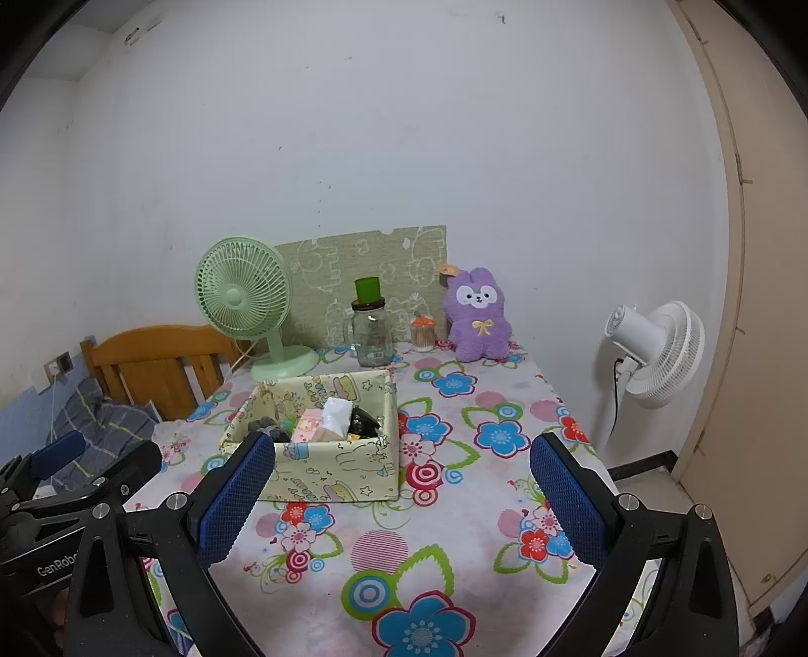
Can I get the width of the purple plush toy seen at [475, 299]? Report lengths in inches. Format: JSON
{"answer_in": 4.6}
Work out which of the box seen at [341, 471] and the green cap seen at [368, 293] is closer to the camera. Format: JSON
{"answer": "box"}
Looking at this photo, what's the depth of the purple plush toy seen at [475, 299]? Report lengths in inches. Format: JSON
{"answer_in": 25.4}
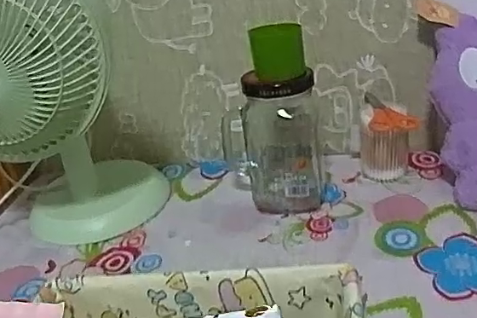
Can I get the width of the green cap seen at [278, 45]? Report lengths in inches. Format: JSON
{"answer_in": 1.9}
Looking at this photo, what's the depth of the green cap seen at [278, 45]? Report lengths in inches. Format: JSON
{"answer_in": 18.2}
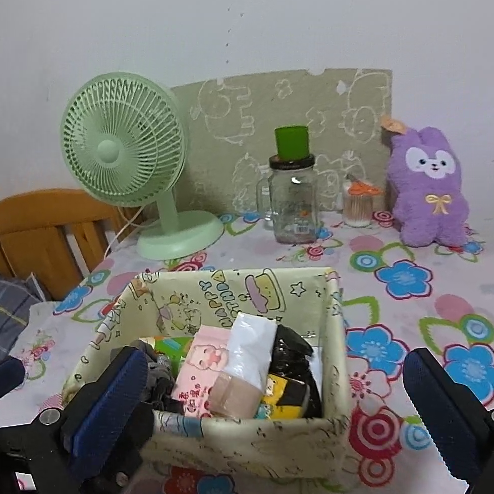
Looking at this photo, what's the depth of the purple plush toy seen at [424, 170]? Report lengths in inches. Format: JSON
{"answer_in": 17.5}
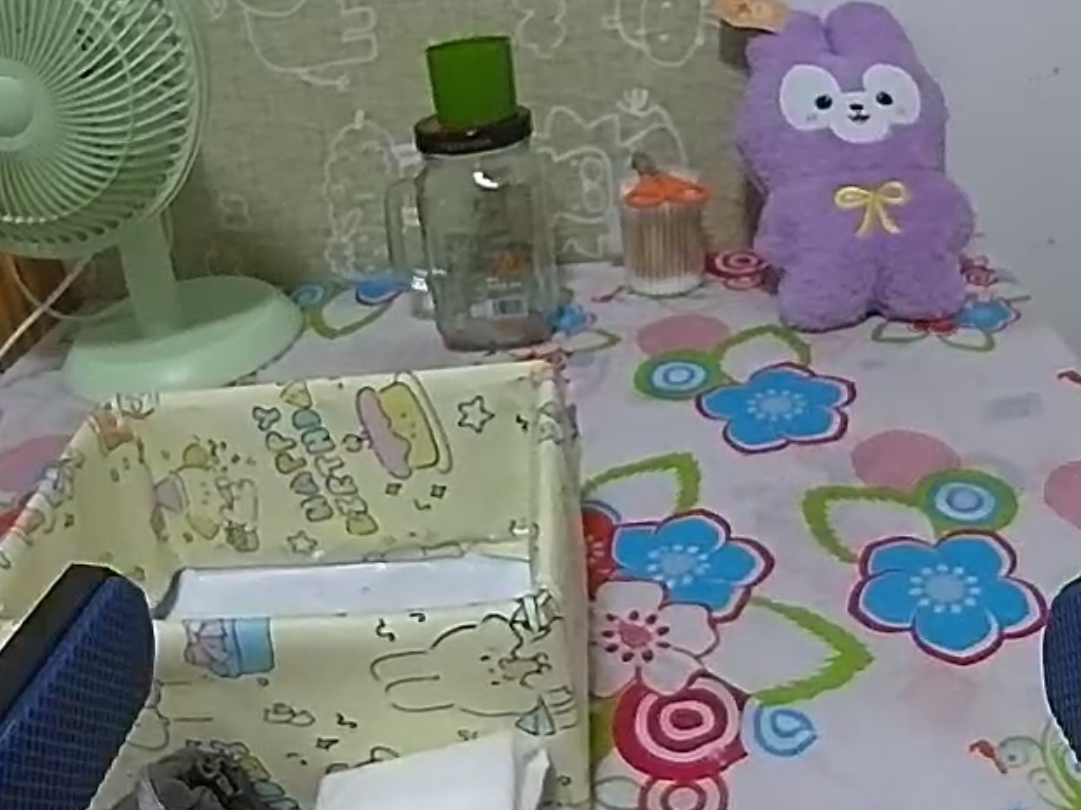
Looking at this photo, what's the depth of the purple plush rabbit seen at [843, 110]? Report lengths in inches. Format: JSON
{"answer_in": 25.3}
